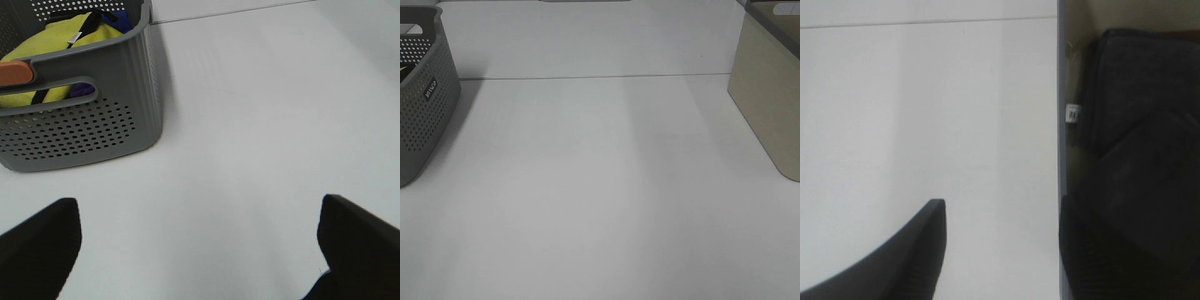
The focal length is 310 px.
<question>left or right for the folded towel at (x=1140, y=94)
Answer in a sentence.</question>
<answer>With respect to the fingers, the folded towel at (x=1140, y=94) is located on the right.</answer>
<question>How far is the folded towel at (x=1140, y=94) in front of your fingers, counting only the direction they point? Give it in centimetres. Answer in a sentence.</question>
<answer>Ignoring sideways offset, the folded towel at (x=1140, y=94) is ahead of the fingertips along the approach axis by 30.1 centimeters.</answer>
